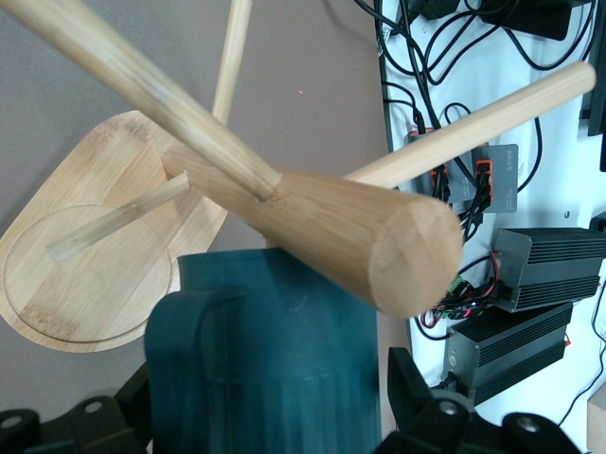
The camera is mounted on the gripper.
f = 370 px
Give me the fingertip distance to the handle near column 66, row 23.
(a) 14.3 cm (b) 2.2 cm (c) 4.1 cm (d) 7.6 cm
a

